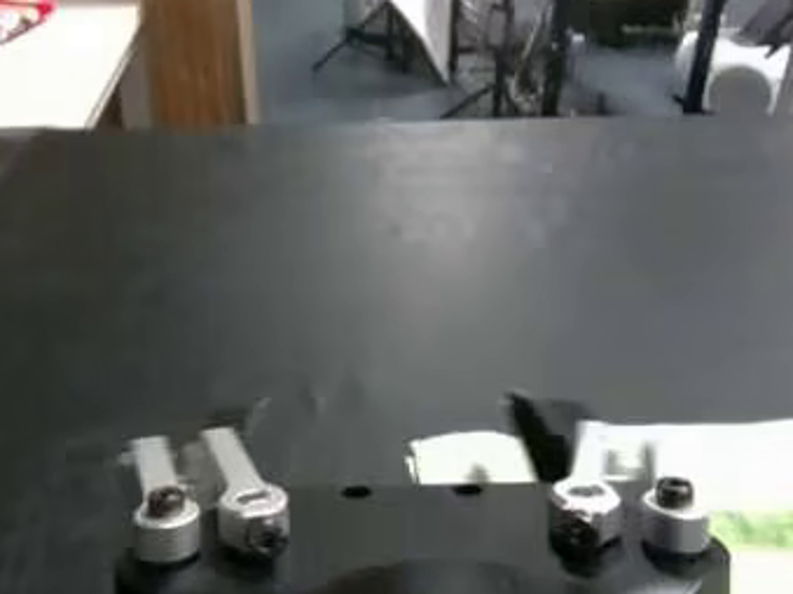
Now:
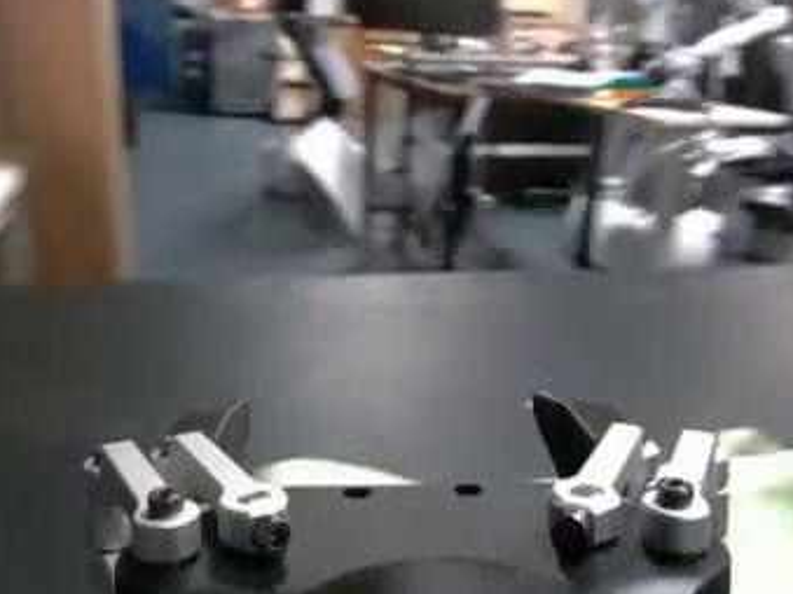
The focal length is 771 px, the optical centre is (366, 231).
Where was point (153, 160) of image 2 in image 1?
hidden
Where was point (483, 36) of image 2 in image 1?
out of view
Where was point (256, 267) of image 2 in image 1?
[344, 112]
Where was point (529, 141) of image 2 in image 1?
out of view
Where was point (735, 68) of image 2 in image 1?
out of view
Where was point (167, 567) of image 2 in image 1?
on the gripper
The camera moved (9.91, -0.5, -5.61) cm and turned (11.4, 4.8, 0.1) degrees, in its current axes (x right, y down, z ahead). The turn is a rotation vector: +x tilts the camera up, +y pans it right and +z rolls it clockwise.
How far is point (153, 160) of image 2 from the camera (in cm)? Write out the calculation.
Match in image 1: hidden, so can't triangulate
Depth ≈ 471.7 cm
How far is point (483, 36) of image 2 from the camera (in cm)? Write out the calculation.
Match in image 1: out of view, so can't triangulate
Depth ≈ 408.8 cm
